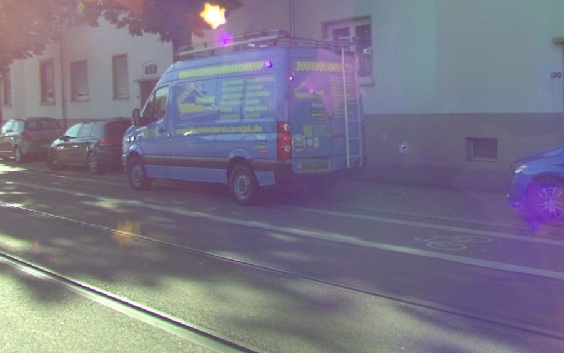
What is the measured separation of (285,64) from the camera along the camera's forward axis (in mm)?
9691

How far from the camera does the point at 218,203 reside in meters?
10.5

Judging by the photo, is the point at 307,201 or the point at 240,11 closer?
the point at 307,201

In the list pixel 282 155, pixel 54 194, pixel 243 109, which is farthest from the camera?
pixel 54 194

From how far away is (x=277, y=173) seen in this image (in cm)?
982

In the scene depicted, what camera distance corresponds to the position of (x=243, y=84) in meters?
10.4

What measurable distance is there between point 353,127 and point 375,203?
130 centimetres

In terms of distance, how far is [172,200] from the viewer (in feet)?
37.2

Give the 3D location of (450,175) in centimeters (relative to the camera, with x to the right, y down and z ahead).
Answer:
(335, -2, 1212)

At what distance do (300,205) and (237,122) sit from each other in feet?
5.61

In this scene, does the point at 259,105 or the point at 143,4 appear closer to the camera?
the point at 259,105

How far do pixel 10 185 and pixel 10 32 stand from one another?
36.1ft

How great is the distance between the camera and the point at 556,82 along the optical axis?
11117 millimetres

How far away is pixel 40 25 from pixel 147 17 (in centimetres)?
1327

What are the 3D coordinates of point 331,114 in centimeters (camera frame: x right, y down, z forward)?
(82, -98, 1011)

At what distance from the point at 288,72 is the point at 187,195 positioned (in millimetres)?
3433

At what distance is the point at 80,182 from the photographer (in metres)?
15.2

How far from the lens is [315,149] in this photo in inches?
393

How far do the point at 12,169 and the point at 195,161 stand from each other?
1113 centimetres

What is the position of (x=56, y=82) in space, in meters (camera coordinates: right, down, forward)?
(-9.90, -4.10, 28.77)

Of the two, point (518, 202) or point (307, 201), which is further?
point (307, 201)

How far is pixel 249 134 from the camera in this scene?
405 inches

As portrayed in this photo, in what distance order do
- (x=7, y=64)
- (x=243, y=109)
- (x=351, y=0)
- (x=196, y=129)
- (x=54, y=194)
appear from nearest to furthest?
(x=243, y=109) → (x=196, y=129) → (x=54, y=194) → (x=351, y=0) → (x=7, y=64)
